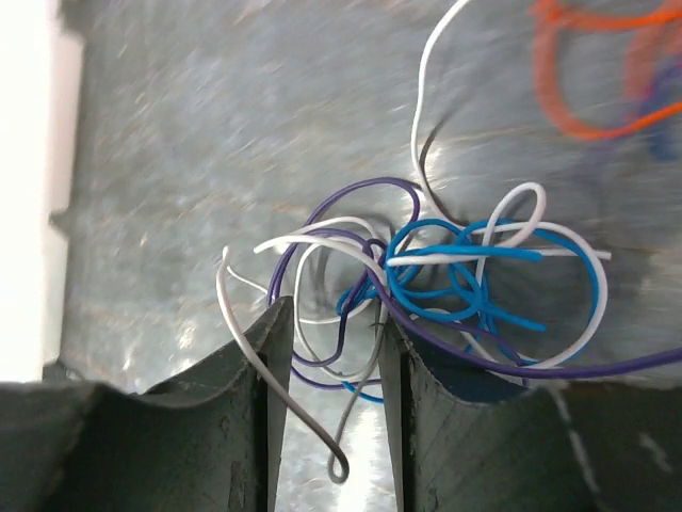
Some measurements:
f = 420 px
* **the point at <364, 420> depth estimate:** 6.6 inches
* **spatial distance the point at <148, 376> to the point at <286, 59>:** 7.7 inches
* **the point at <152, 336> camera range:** 9.4 inches
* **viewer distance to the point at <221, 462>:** 2.4 inches
